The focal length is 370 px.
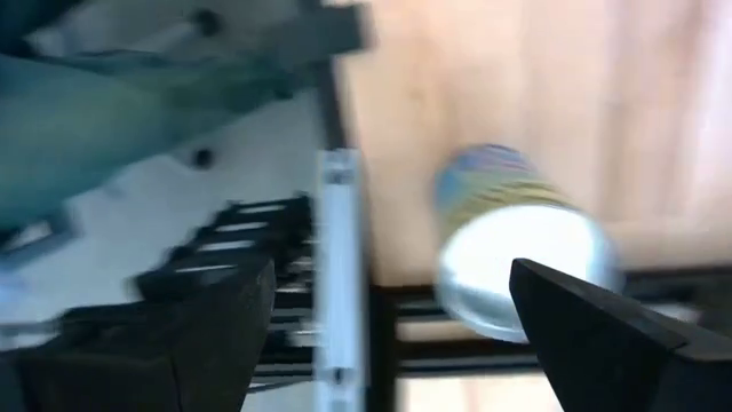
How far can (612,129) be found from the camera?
0.214m

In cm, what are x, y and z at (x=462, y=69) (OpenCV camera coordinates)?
(5.6, -7.9, 21.0)

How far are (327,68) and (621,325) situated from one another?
7.54 inches

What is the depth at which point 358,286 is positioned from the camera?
193 mm

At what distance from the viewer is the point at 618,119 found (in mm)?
211

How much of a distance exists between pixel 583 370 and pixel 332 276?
14.3cm

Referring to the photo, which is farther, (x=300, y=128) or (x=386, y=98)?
(x=300, y=128)

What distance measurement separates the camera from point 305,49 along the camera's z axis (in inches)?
8.13

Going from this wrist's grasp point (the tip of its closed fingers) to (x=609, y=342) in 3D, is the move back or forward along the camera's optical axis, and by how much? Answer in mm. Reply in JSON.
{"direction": "back", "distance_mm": 39}

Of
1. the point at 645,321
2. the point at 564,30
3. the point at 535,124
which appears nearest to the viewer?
the point at 645,321

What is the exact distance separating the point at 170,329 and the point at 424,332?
9.26 inches

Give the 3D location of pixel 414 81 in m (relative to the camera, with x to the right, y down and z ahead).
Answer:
(0.029, -0.073, 0.215)

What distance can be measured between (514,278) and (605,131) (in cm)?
15.9

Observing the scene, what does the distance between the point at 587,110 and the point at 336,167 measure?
0.149m

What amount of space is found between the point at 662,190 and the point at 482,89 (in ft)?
0.422

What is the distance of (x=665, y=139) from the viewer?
0.213 meters

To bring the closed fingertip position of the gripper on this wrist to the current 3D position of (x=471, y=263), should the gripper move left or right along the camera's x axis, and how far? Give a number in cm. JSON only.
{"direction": "right", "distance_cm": 3.5}

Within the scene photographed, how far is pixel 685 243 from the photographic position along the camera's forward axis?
236 mm

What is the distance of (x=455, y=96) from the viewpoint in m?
0.216

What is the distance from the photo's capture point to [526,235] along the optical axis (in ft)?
0.487

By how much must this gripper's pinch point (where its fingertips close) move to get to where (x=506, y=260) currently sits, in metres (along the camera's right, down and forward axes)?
(0.048, 0.003, 0.045)

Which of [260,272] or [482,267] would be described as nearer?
[260,272]

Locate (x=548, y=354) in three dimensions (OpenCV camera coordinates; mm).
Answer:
(45, 35, 90)

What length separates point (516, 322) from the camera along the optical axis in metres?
0.162

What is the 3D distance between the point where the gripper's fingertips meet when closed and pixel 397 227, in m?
0.145

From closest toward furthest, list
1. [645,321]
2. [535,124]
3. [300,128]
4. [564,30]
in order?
1. [645,321]
2. [564,30]
3. [535,124]
4. [300,128]

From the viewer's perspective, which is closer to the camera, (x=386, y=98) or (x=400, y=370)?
(x=386, y=98)
